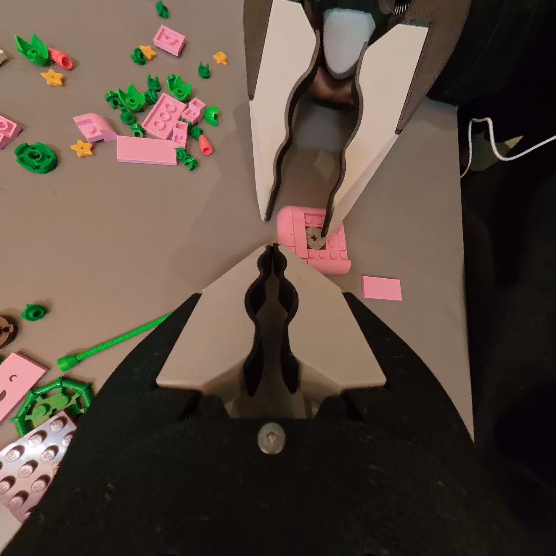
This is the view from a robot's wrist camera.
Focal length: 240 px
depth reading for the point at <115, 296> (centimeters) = 12
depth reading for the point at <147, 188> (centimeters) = 14
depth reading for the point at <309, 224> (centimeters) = 16
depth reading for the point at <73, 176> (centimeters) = 13
